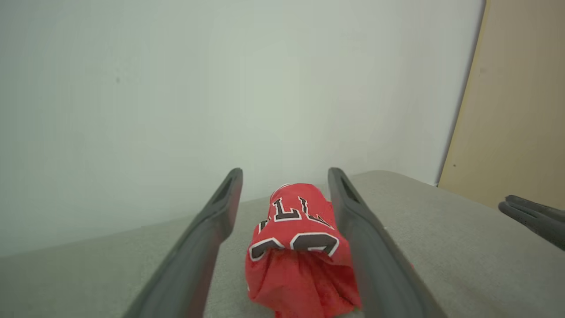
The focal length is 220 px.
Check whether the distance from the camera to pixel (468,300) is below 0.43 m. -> Yes.
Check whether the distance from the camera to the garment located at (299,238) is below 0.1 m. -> No.
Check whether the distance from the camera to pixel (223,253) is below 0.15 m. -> No.
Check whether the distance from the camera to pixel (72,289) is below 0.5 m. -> Yes.
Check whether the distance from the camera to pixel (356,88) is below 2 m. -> Yes.
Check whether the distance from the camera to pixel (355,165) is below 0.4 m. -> No.
